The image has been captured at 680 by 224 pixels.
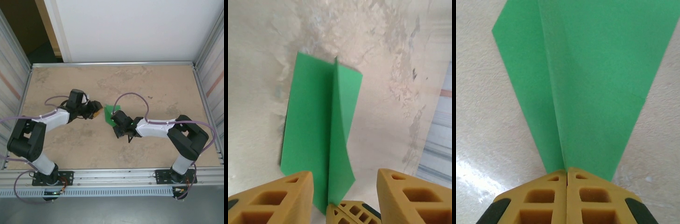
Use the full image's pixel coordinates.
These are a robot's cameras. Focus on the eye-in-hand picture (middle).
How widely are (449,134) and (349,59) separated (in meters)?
0.594

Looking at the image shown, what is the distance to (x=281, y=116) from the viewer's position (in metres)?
0.149

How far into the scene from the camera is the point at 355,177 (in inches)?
11.14

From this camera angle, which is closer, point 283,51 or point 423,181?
point 423,181

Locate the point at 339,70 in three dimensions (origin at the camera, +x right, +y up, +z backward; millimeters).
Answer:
(0, 43, -189)

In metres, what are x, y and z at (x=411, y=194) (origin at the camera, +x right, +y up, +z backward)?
(0.029, -0.033, -0.072)

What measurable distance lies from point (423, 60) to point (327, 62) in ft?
1.010

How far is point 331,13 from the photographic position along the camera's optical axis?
16.2cm

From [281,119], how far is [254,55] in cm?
5.4

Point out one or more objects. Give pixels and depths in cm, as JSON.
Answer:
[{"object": "paper", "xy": [316, 144], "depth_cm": 19.0}]

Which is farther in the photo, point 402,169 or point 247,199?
point 402,169

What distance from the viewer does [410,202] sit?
0.060 m

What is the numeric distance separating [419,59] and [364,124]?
8.44 inches

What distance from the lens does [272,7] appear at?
12.1cm

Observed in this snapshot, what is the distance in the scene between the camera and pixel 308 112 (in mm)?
170

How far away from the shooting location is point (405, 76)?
339 millimetres

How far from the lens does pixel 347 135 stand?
0.232 metres

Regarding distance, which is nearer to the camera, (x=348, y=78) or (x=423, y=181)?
(x=423, y=181)
